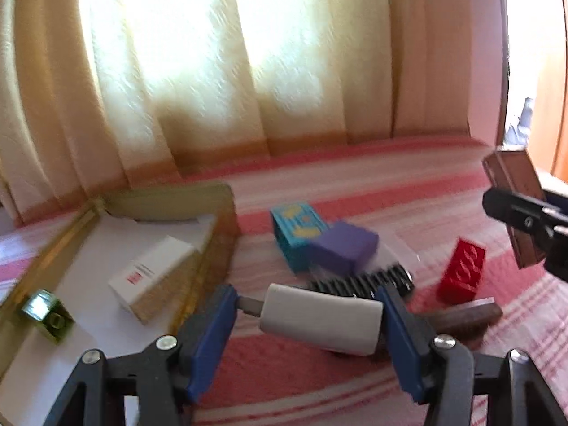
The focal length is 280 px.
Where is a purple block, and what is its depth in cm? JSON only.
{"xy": [344, 248], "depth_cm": 18.7}
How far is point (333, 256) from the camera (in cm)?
18.5
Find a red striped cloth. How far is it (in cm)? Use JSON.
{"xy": [289, 416], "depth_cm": 12.8}
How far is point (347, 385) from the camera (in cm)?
14.4
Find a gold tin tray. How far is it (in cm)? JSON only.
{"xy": [169, 201], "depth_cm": 28.6}
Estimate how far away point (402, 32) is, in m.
0.403
